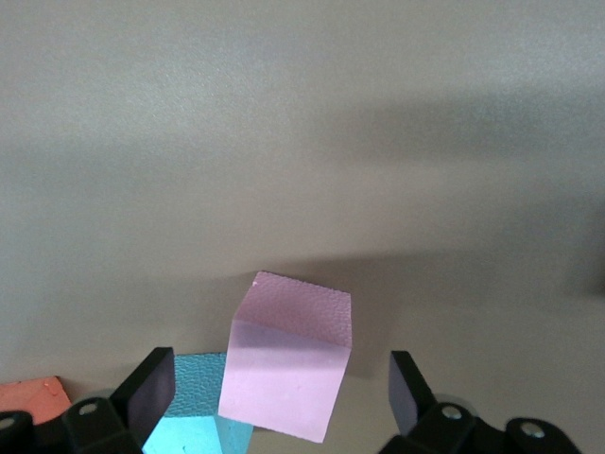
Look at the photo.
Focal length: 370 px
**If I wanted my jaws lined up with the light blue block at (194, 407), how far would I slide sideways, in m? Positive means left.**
+0.053

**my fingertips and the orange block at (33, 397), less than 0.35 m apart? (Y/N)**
Y.

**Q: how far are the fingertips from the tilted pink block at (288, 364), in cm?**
1.9

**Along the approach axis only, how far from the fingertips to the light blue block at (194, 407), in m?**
0.040

